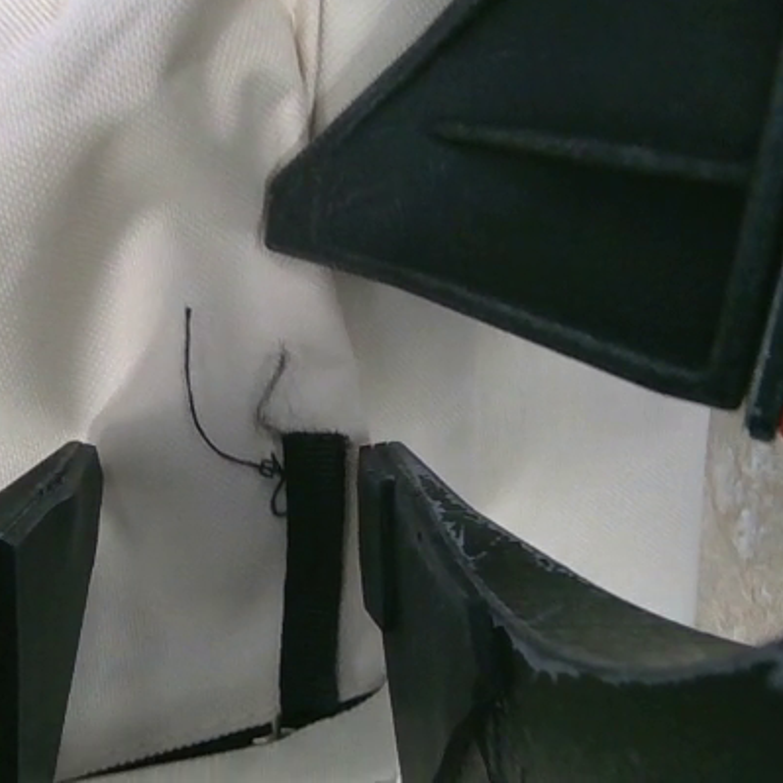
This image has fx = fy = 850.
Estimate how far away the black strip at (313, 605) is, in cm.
17.2
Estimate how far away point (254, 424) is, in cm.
15.6
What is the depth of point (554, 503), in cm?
18.1
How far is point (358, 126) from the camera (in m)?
0.12
